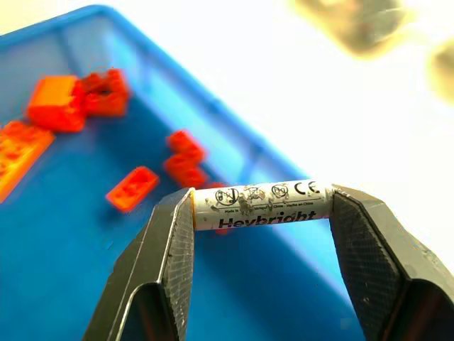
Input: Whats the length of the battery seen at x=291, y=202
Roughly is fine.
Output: Roughly 5 cm.
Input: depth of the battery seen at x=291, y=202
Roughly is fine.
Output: Roughly 9 cm.
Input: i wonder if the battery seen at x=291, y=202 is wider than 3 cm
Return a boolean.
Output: False
